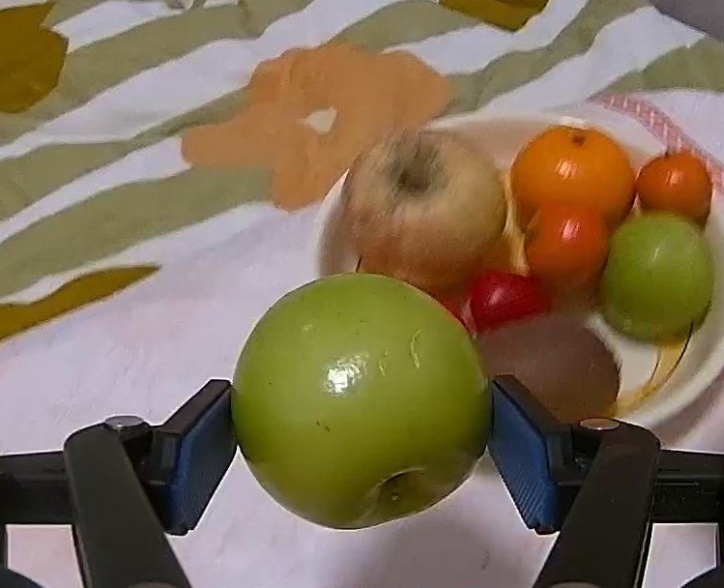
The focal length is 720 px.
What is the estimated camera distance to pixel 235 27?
80.8 cm

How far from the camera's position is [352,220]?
31.2 centimetres

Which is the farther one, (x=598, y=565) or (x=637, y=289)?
(x=637, y=289)

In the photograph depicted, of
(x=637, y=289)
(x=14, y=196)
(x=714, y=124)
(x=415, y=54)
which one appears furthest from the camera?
(x=415, y=54)

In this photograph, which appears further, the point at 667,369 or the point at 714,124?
the point at 714,124

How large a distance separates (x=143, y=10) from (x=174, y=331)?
62.1cm

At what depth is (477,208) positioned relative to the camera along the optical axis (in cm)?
29.7

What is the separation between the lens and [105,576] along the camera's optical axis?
6.8 centimetres

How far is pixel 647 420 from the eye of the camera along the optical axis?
0.820 ft

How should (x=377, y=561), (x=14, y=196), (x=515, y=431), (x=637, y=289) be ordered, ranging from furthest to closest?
(x=14, y=196), (x=637, y=289), (x=377, y=561), (x=515, y=431)

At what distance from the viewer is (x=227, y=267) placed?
0.369 meters

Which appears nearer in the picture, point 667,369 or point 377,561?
point 377,561

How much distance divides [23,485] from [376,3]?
81.4 centimetres

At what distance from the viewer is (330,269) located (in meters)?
0.322

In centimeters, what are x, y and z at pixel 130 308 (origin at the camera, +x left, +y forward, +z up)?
(11.8, 35.5, -0.8)

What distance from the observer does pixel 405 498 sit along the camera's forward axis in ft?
0.449

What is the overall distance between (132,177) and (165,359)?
16.02 inches

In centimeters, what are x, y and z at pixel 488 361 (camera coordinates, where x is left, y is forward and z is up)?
(-4.8, 27.2, -2.6)

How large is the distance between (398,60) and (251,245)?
450 mm

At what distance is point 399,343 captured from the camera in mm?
131

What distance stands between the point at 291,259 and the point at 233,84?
475 mm

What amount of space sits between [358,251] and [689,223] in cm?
15.4

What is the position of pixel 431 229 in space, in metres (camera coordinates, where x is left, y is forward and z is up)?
(-0.028, 0.294, 0.026)
